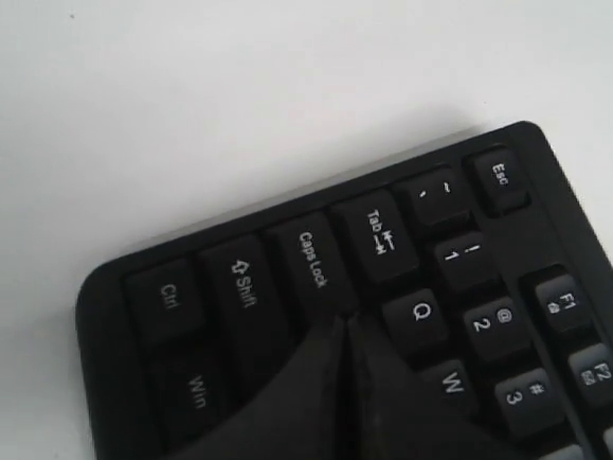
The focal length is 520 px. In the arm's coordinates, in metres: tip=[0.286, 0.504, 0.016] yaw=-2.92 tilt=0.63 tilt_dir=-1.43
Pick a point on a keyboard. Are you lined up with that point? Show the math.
Keyboard: pixel (464, 243)
Going straight down, the gripper lands at: (335, 378)
Error right in the image ≈ 0.032 m
Error up in the image ≈ 0.036 m
Image right, in the arm's axes = (cos(yaw), sin(yaw)) = (cos(-2.92), sin(-2.92)) = (-0.976, -0.220)
Image up, in the arm's axes = (-sin(yaw), cos(yaw)) = (0.220, -0.976)
Move = error right × image right + error up × image up = 0.032 × (-0.976, -0.220) + 0.036 × (0.220, -0.976) = (-0.023, -0.042) m
Target = tip + move = (0.286, 0.504) + (-0.023, -0.042) = (0.263, 0.462) m
Length of the move = √((-0.023)² + (-0.042)²) = 0.048 m
Lined up (within 0.02 m)? 0.048 ≥ 0.02, so no
